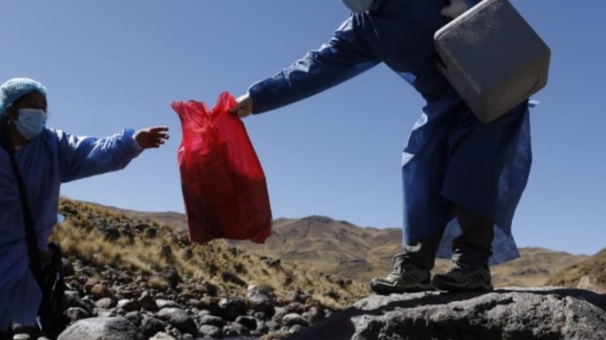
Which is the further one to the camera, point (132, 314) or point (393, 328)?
point (132, 314)

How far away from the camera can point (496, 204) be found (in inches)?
168

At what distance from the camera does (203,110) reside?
473cm

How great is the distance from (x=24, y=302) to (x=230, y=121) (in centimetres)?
158

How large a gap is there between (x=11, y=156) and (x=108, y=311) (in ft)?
42.1

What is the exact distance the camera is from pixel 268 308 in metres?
21.7

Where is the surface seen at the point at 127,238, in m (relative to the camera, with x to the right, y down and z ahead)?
(-5.95, 2.31, 26.73)

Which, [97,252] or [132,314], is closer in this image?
[132,314]

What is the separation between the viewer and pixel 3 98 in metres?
4.03

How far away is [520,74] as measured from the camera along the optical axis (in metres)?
4.00

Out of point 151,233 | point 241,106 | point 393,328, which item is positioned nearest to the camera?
point 393,328

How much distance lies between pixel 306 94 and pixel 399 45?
0.59 m

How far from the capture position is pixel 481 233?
4.25m

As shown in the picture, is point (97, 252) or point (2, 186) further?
point (97, 252)

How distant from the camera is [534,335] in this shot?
366 centimetres

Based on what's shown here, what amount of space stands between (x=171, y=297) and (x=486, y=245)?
16780 mm

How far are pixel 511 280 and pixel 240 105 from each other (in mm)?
80419

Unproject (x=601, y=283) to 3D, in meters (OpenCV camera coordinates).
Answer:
(11.82, 4.56, 33.27)

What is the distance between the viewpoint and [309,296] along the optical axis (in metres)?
28.9

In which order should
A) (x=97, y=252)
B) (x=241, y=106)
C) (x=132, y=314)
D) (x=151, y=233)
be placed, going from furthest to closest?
1. (x=151, y=233)
2. (x=97, y=252)
3. (x=132, y=314)
4. (x=241, y=106)

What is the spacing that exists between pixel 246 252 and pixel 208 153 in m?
32.6

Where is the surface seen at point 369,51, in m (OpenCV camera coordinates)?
(0.37, -0.66, 4.62)

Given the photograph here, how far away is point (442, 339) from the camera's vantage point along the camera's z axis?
3779mm
